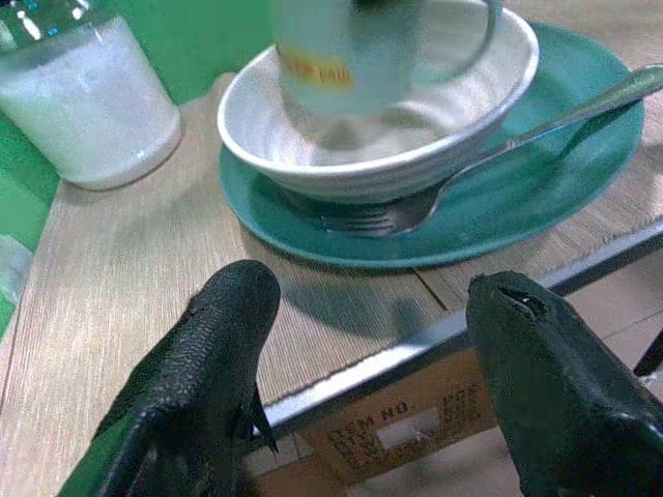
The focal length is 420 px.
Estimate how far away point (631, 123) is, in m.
0.189
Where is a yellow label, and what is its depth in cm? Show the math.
Pixel: (327, 72)
Opposite edges: (311, 83), (317, 56)
Size in the image = √((317 - 311)² + (83 - 56)²) = 28 px
Physical size ≈ 1.4 cm
Depth = focal length × physical size / size in the image = 420 × 1.4 / 28 = 21.0 cm
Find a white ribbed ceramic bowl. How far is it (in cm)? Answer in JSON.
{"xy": [454, 108], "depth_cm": 22.3}
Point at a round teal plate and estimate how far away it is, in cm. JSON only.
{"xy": [546, 180], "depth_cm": 20.1}
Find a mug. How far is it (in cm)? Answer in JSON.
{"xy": [353, 56], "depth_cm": 19.2}
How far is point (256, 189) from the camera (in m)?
0.228
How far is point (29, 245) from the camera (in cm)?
28.3
